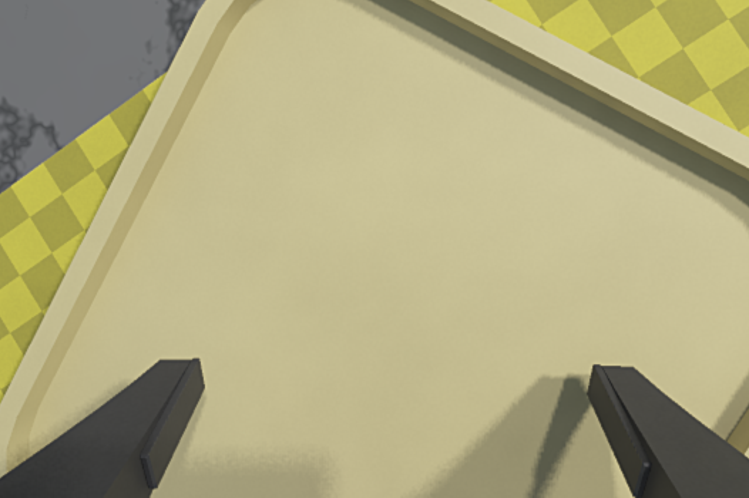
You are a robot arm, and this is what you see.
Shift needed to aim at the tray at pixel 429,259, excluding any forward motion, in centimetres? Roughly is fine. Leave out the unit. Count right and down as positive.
1, -2

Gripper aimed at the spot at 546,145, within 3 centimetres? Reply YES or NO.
NO

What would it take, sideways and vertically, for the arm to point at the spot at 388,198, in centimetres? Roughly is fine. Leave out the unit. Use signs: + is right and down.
0, -3

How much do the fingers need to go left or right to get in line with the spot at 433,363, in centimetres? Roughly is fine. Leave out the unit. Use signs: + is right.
1

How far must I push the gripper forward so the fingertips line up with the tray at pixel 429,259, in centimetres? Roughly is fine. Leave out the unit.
2

